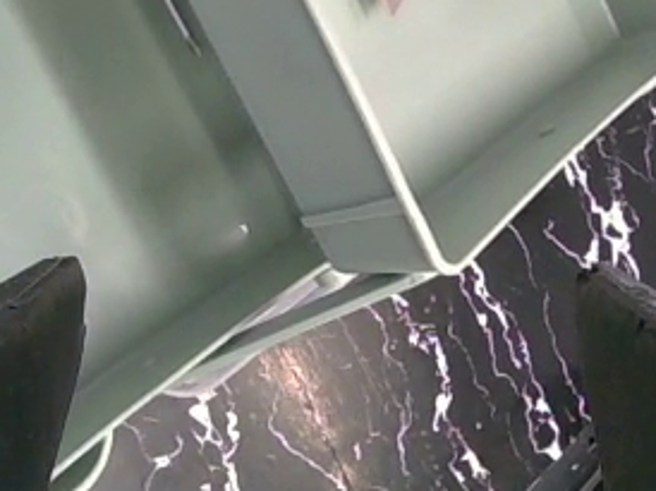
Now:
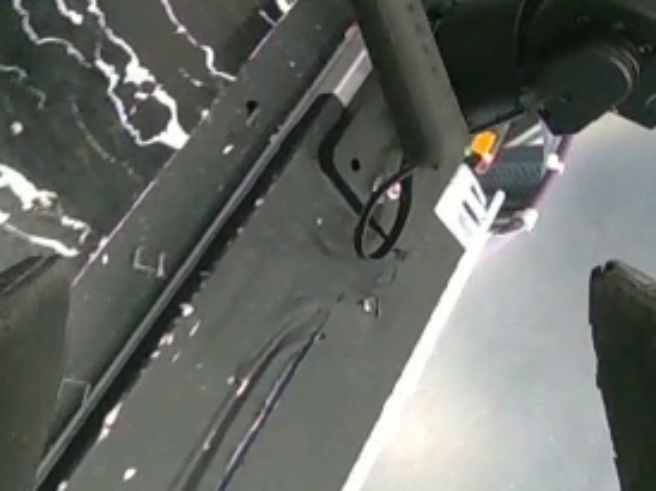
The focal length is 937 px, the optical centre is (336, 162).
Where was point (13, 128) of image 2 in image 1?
[476, 425]
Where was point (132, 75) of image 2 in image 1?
[539, 406]
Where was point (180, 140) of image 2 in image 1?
[557, 454]
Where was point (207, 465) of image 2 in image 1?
out of view
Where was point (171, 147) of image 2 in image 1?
[551, 458]
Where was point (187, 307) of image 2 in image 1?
out of view
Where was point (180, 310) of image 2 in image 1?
out of view
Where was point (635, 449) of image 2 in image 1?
on the gripper
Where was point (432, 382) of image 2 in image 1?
out of view
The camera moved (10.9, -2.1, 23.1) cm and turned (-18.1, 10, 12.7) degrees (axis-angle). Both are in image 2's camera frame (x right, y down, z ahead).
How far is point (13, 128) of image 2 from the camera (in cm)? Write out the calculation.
Same point in image 1: (476, 425)
Lens distortion: small
Corrected for the turn = (476, 425) rotated by (18.1, -10, -12.7) degrees = (329, 105)
Parallax in x = 329 - 13 = 316 px
Pixels from centre = 329 - 336 = -7 px
Depth = (focal length · move right - pixels from centre · move ahead) / parallax = (937 · 10.9 - (-7) · 23.1) / 316 = (10213.3 - (-161.7)) / 316 = 10375 / 316 = 32.8 cm
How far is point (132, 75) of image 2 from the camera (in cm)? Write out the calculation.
Same point in image 1: (539, 406)
Lens distortion: small
Corrected for the turn = (539, 406) rotated by (18.1, -10, -12.7) degrees = (384, 74)
Parallax in x = 384 - 132 = 252 px
Pixels from centre = 384 - 336 = 48 px
Depth = (focal length · move right - pixels from centre · move ahead) / parallax = (937 · 10.9 - 48 · 23.1) / 252 = (10213.3 - 1108.8) / 252 = 9104.5 / 252 = 36.1 cm
